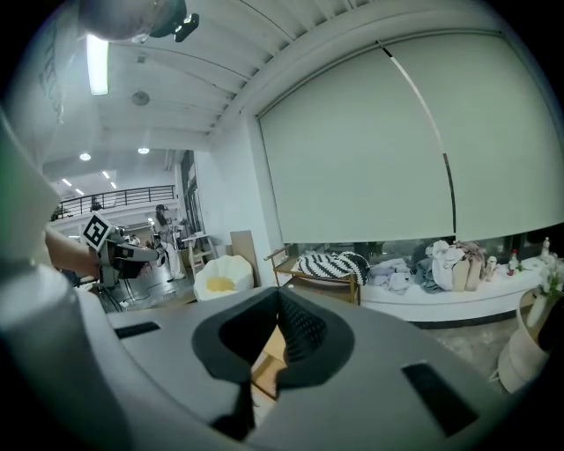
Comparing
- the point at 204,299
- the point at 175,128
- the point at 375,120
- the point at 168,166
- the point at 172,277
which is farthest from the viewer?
the point at 168,166

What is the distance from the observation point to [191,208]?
192.33 inches

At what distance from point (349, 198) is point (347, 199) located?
0.018 m

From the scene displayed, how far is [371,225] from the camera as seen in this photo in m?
0.998

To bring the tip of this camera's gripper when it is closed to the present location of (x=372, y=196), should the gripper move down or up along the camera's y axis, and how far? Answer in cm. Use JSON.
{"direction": "up", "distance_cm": 26.6}

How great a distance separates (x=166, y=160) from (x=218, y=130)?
15.585 feet

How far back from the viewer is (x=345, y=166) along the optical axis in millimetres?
1048

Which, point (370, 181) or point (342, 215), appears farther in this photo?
point (342, 215)

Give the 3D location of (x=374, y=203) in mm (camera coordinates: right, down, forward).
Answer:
(771, -155, 950)

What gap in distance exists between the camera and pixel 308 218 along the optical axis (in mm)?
1406

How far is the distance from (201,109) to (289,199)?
1.926 meters

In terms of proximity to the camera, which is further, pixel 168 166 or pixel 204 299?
pixel 168 166

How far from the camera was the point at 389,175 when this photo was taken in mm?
834

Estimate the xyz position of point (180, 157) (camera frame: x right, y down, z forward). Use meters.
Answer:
(-4.563, -2.999, 4.872)

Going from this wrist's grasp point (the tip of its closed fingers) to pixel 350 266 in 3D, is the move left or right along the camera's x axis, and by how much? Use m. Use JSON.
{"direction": "right", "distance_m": 0.446}

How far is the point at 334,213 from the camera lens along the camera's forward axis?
1204mm

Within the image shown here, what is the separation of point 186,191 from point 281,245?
567.3 cm

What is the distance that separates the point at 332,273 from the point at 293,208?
35.84 inches

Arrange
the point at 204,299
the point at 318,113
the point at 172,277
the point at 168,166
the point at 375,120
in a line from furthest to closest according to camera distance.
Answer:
the point at 168,166
the point at 172,277
the point at 204,299
the point at 318,113
the point at 375,120

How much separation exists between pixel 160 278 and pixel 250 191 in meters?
2.700

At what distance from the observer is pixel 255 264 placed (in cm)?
185.6

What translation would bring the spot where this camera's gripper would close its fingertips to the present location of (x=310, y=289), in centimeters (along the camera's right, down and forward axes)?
(27.1, 52.9, 97.6)

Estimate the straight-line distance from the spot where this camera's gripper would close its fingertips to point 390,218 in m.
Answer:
1.180

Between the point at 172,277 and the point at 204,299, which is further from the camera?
the point at 172,277

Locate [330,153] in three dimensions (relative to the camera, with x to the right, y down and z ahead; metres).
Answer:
(0.460, -0.643, 1.115)

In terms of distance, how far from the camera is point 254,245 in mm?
1808

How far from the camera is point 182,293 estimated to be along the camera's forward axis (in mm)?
1681
